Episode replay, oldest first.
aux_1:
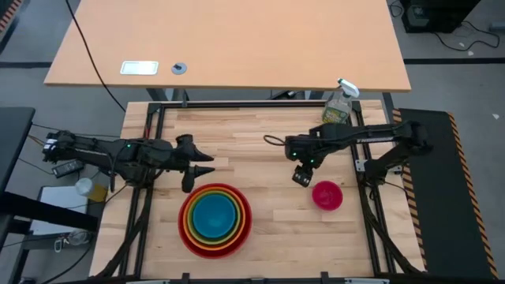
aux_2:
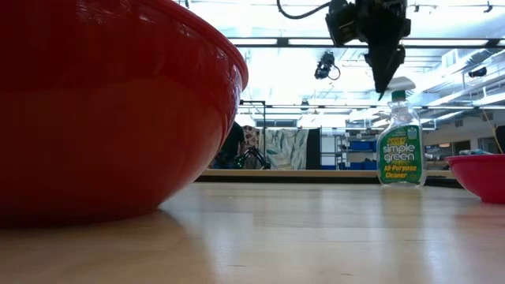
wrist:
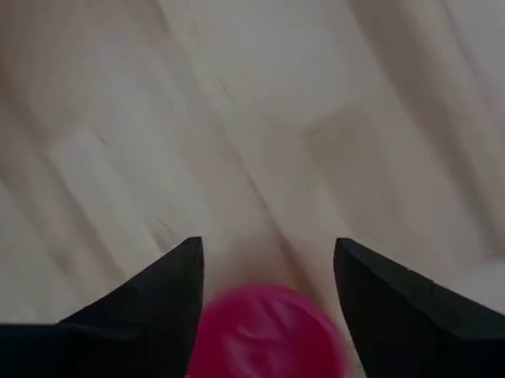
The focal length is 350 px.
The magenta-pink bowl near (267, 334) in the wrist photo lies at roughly 27 cm from the camera.
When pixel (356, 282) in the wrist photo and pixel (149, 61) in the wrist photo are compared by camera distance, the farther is pixel (149, 61) in the wrist photo.
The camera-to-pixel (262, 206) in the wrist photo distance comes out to 27 cm.
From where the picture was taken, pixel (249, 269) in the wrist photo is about 28 cm away.
